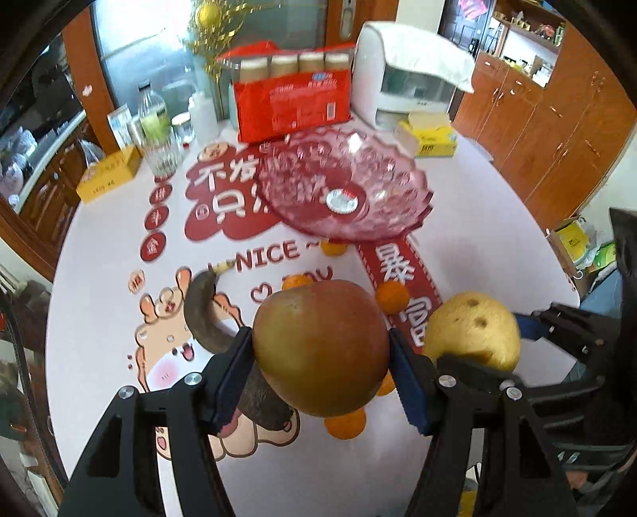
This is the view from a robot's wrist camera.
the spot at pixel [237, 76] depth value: 347 millimeters
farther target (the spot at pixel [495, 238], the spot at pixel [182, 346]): The spot at pixel [495, 238]
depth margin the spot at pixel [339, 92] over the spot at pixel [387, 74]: 66 millimeters
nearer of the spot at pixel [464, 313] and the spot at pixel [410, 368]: The spot at pixel [410, 368]
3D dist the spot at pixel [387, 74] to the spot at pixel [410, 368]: 568 millimeters
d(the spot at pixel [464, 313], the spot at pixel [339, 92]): 549 millimeters
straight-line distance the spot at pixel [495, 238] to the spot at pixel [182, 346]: 569 millimeters
